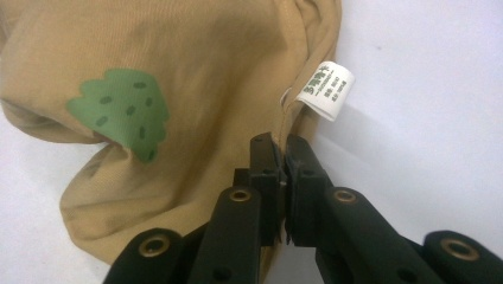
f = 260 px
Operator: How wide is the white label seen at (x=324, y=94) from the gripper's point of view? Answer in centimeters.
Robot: Approx. 1.4 cm
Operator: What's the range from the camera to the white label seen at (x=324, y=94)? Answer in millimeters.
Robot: Approx. 89 mm
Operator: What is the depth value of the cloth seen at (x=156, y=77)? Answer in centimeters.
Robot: Approx. 8.1 cm
